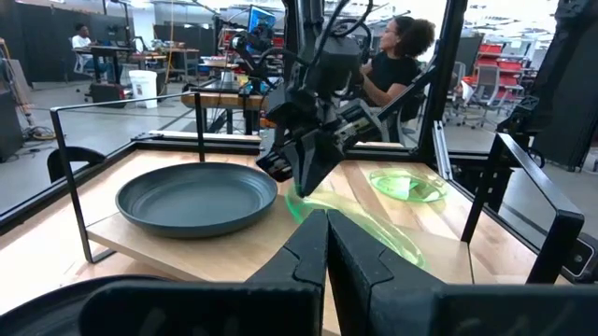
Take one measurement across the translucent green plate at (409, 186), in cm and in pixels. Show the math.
True size ~ 16.4 cm
Opposite edges: (369, 179), (445, 191)
Size in pixels = sqrt((445 - 369)**2 + (191 - 179)**2) = 77 px
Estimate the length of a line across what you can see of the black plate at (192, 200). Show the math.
True size ~ 18.9 cm
Opposite edges: (118, 206), (275, 193)
Size in pixels = sqrt((275 - 118)**2 + (206 - 193)**2) = 158 px
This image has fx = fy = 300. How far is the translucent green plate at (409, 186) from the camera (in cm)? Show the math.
Depth = focal length * true size / size in pixels = 300 * 16.4 / 77 = 63.9 cm
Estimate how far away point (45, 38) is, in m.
4.382
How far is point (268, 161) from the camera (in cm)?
45.9
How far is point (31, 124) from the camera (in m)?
3.537
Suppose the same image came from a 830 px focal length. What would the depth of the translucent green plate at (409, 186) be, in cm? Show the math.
Depth = focal length * true size / size in pixels = 830 * 16.4 / 77 = 176.8 cm
